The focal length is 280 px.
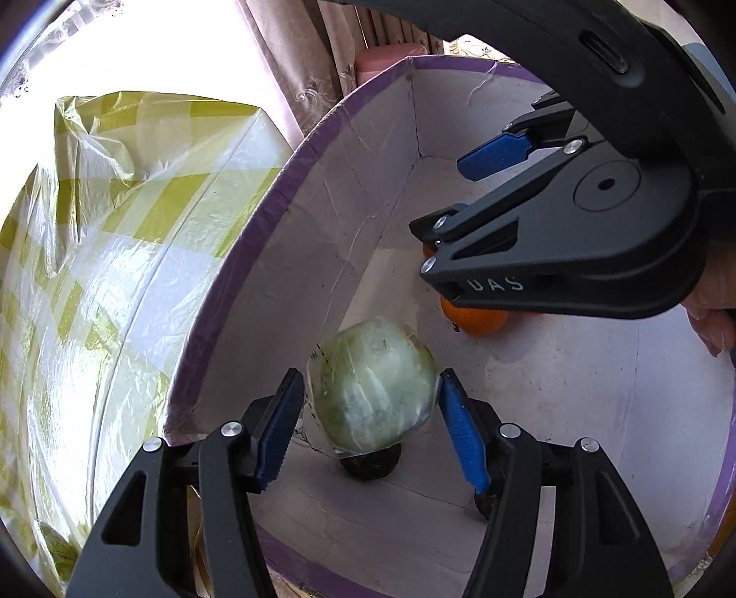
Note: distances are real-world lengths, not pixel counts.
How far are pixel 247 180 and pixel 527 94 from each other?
230 mm

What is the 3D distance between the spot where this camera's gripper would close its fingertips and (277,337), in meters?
0.051

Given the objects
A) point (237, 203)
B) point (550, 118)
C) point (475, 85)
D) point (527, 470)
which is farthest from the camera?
point (475, 85)

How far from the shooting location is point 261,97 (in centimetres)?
73.4

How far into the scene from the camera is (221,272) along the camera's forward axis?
99 millimetres

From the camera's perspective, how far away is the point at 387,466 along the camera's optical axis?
0.478ft

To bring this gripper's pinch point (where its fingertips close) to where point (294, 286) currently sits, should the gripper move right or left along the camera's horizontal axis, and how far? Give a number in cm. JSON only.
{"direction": "left", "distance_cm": 3.9}

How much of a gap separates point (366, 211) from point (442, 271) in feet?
0.451

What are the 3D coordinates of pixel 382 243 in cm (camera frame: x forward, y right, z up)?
(22.9, 1.1, 5.1)

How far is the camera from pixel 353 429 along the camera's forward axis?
94 mm

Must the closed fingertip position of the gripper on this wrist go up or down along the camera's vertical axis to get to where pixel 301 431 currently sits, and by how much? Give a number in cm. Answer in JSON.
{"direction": "down", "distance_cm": 5.1}

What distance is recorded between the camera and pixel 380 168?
20.0cm

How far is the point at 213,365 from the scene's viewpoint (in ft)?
0.324

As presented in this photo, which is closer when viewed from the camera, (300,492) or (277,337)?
(300,492)

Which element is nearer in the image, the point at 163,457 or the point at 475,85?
the point at 163,457

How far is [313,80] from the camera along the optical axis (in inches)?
27.88

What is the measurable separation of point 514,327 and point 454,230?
0.122 meters

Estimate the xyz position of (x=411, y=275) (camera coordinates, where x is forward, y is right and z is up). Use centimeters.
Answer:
(21.2, 3.2, 2.3)

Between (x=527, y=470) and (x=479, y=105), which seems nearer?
(x=527, y=470)

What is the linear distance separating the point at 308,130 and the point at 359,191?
945 millimetres

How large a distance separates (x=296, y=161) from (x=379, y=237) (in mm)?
116

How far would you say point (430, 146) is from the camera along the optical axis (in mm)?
249

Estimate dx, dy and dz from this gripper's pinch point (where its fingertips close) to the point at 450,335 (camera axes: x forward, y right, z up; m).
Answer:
(0.056, 0.055, 0.015)

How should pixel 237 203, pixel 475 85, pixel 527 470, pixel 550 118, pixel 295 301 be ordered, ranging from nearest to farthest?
pixel 527 470, pixel 550 118, pixel 237 203, pixel 295 301, pixel 475 85

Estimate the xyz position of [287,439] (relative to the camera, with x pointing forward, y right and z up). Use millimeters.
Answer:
(89, -29, -47)

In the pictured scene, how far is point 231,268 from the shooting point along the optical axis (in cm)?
10.3

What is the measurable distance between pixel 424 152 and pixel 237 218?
0.216 meters
